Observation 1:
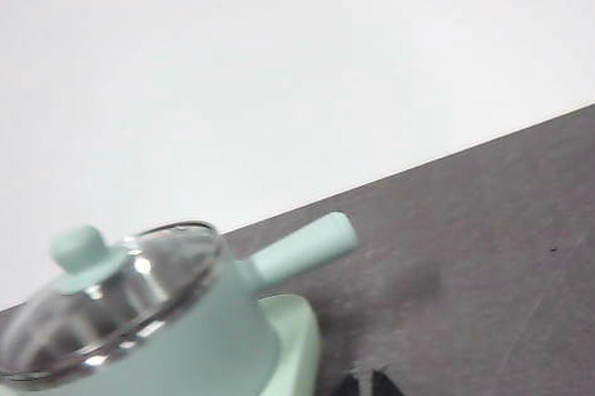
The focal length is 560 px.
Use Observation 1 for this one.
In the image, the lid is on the left.
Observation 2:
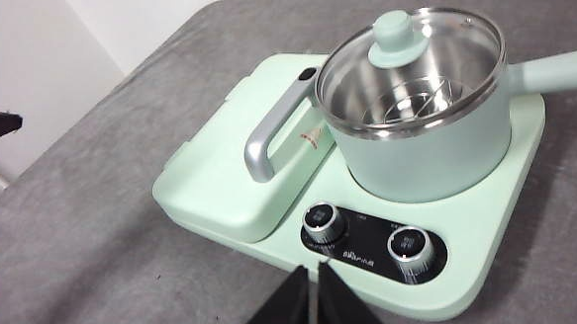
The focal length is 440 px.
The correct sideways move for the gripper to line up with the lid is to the right.
